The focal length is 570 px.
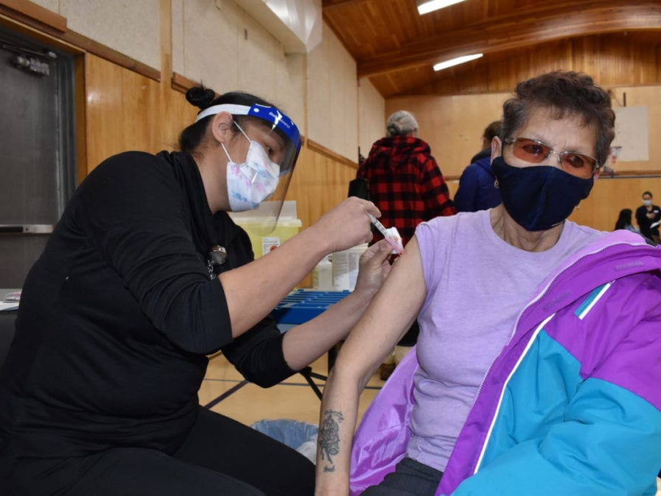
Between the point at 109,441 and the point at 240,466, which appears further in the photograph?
the point at 240,466

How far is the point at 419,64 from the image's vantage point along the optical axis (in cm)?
915

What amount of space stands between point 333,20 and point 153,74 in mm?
4292

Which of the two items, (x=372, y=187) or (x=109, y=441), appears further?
(x=372, y=187)

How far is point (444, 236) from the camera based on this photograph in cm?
116

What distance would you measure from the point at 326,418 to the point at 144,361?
36 cm

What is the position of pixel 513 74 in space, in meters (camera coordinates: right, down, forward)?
(3.55, -3.36, 11.02)

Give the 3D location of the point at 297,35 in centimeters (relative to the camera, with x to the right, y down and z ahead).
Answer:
(-33, -211, 570)

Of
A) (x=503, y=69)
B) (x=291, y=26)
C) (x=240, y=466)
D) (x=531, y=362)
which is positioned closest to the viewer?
(x=531, y=362)

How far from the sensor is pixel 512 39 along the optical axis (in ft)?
30.6

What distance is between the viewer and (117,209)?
104 centimetres

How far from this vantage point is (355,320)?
4.54 feet

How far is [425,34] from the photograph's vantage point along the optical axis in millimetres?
9051

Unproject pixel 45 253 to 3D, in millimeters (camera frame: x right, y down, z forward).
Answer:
(-551, 10, 1112)

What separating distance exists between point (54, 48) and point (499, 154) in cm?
267

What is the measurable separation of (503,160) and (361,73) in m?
8.50

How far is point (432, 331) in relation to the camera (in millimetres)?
1092

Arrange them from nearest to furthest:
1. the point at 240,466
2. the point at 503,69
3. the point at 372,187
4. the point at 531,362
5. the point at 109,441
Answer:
the point at 531,362 < the point at 109,441 < the point at 240,466 < the point at 372,187 < the point at 503,69

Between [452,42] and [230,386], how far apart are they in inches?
297

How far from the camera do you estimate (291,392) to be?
129 inches

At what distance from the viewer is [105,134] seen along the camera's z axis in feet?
10.7

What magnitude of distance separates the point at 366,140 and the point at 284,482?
9.04 metres

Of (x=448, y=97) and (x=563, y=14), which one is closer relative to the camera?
(x=563, y=14)
